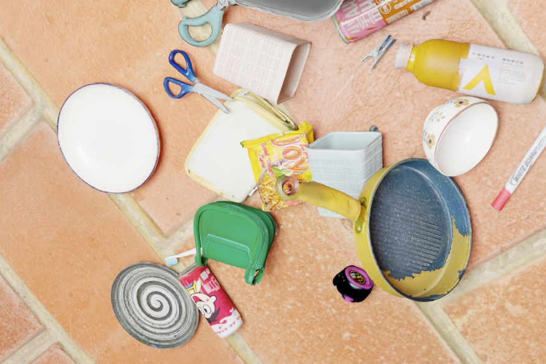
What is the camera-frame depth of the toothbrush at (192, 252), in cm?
97.1
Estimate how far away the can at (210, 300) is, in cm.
99.0
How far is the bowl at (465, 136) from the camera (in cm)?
78.6
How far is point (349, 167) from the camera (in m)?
0.790
